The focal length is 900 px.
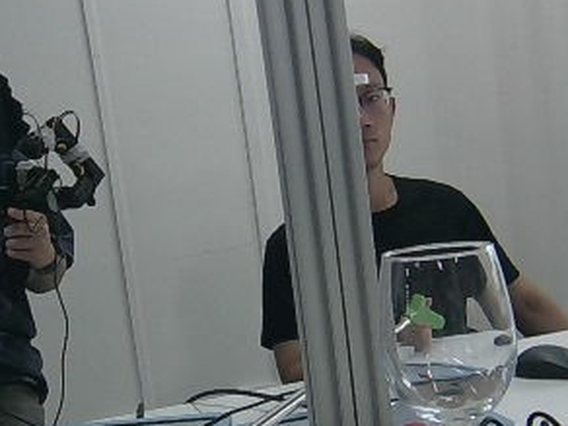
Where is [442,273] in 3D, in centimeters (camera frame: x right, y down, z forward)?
(8.8, 3.4, 52.4)

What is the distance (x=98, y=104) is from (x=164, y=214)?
37.2 cm

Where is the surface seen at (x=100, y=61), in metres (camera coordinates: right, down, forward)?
(-0.522, -0.432, 2.582)

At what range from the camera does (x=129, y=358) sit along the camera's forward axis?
2634mm

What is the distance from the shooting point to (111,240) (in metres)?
2.610

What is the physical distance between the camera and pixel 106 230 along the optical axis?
260.4 centimetres

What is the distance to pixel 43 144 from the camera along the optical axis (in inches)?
51.34

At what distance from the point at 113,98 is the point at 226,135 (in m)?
0.354

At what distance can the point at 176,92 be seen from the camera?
267.2cm

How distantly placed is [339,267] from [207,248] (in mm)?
2014

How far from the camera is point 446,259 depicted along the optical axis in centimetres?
52.6

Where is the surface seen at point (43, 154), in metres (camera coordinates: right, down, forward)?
(-0.352, -0.088, 1.312)

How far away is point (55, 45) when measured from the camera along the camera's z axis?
2.545 metres

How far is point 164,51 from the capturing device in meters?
2.657

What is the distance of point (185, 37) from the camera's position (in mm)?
2679
